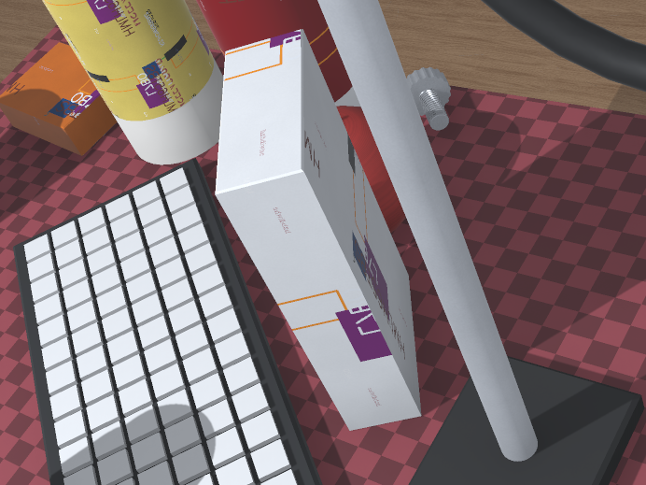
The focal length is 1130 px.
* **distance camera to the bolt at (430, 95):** 67.5 cm
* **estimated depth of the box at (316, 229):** 45.4 cm
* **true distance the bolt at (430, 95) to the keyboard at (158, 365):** 22.7 cm
